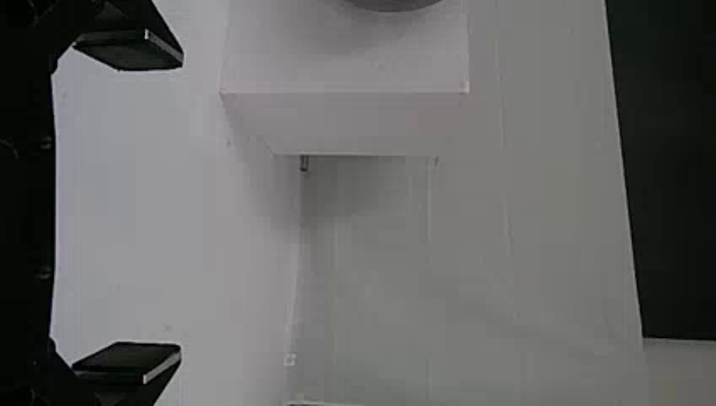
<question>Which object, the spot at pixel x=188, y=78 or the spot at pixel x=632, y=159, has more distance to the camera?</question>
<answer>the spot at pixel x=632, y=159</answer>
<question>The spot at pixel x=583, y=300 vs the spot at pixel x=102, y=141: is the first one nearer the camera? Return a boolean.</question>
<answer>false</answer>
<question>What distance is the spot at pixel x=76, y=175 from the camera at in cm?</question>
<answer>roughly 32.2 centimetres</answer>
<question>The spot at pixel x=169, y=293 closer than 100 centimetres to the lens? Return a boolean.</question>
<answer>true</answer>
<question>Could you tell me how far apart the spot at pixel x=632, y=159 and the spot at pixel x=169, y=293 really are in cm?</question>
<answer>roughly 132.3 centimetres</answer>
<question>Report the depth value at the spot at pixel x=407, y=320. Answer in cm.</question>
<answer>roughly 103.1 centimetres</answer>
